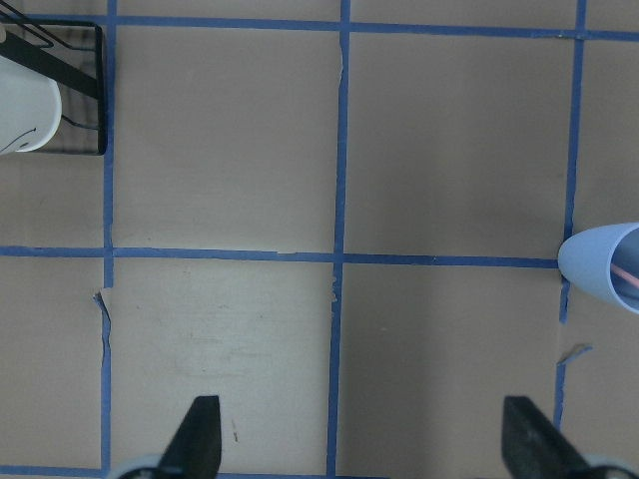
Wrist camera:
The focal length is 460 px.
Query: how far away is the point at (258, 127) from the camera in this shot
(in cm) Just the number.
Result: 47.7
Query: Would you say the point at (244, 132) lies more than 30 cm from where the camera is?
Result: yes
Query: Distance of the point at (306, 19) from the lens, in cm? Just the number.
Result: 47.3
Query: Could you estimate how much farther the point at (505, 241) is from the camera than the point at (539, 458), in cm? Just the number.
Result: 36.4
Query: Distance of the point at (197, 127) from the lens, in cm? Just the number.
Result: 47.7
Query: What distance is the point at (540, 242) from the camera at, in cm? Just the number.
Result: 48.5
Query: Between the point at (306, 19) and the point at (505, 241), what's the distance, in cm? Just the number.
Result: 30.9
